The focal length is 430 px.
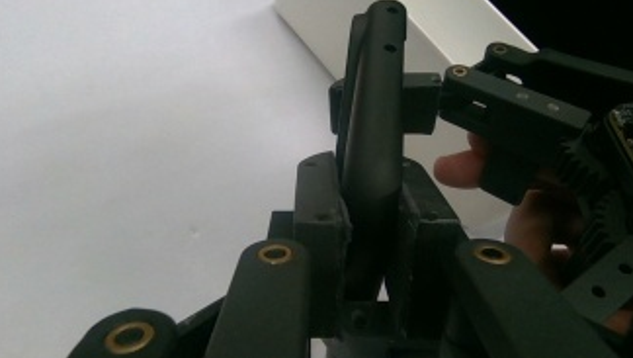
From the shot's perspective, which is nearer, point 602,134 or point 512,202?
point 602,134

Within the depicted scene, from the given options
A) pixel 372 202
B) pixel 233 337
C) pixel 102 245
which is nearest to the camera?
pixel 233 337

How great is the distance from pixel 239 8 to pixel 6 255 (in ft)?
0.84

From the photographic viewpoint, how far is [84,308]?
215 millimetres

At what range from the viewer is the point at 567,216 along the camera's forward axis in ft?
0.54

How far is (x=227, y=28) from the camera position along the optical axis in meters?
0.35

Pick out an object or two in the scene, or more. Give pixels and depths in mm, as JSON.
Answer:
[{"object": "case", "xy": [376, 135], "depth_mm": 95}]

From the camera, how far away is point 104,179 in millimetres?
251

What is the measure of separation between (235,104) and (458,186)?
19.0cm

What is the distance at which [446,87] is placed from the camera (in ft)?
0.52

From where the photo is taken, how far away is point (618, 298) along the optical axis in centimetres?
9.8

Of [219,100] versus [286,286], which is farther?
[219,100]

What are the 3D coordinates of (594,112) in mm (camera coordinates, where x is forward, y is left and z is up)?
(151, -99, 24)

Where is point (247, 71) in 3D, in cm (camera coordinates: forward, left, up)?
(33.2, 5.4, 8.4)

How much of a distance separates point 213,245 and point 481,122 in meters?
0.17

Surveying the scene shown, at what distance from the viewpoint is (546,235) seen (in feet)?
0.53

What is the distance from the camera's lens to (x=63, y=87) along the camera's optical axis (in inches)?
10.66

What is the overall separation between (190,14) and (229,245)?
19.7cm
